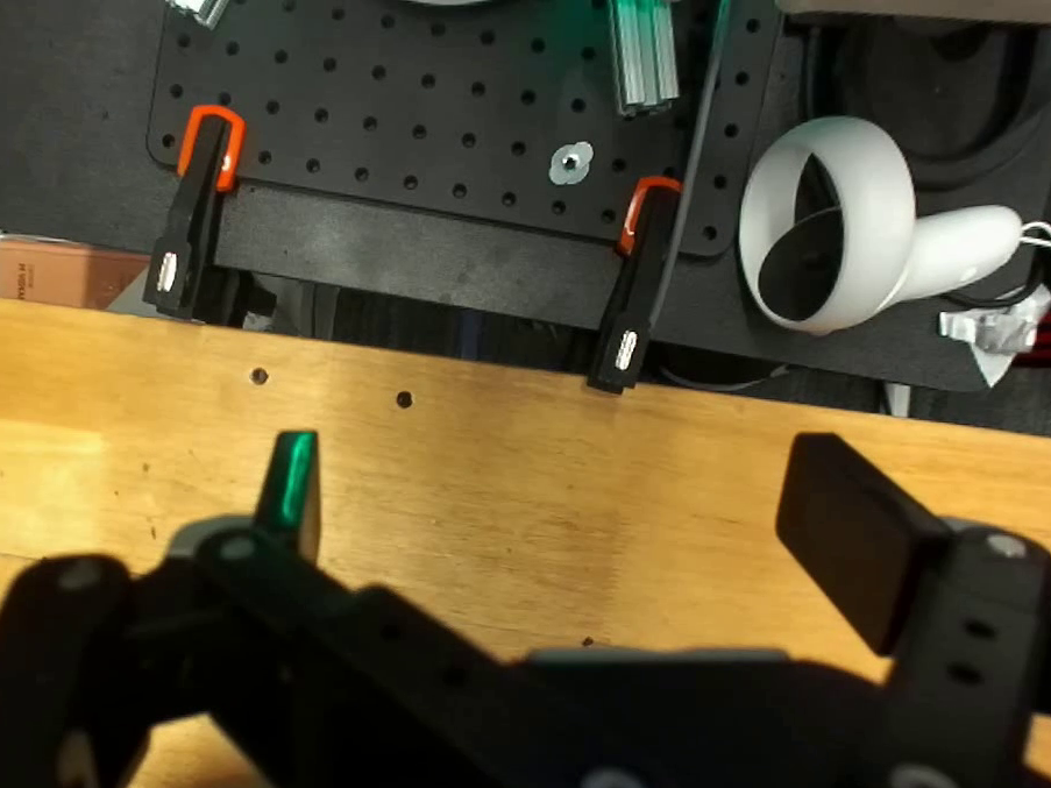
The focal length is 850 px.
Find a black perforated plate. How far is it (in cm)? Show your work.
Position in the image: (411, 103)
Opposite edges: (150, 119), (693, 119)
Size in pixels = 693 - 150 = 543 px
Real size ≈ 28.6 cm
Distance = focal length · real size / size in pixels = 850 · 28.6 / 543 = 44.8 cm
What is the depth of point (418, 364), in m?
0.47
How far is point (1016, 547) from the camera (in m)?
0.12
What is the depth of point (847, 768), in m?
0.07
